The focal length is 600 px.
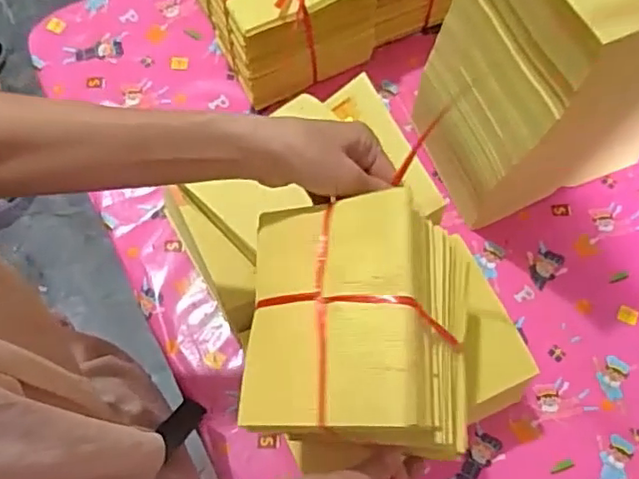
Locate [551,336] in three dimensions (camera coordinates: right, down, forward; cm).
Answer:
(25.6, 10.8, 65.3)

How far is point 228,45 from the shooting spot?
73.9 cm

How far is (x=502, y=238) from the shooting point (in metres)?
0.696

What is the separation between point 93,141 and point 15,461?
217mm

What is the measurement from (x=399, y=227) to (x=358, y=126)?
85mm

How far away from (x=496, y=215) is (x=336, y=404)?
1.318ft

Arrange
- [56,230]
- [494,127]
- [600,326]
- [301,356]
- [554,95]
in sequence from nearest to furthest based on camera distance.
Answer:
[301,356], [554,95], [494,127], [600,326], [56,230]

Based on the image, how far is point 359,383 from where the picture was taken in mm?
368

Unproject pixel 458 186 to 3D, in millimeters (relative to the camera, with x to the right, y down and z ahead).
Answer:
(152, -55, 667)

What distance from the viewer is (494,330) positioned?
53.5cm

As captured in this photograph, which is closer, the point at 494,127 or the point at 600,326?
the point at 494,127

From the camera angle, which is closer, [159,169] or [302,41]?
[159,169]

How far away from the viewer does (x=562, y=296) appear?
672mm

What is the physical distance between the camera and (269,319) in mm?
420

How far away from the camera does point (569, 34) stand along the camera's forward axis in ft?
1.491

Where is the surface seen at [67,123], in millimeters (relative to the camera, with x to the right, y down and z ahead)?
(-157, -70, 392)

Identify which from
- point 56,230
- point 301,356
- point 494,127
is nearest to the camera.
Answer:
point 301,356

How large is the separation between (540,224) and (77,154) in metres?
0.517

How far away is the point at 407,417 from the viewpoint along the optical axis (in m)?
0.348

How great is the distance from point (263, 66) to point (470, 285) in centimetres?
35.5

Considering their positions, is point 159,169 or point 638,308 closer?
point 159,169

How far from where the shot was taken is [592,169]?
26.74 inches

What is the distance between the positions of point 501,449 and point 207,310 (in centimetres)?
34.9
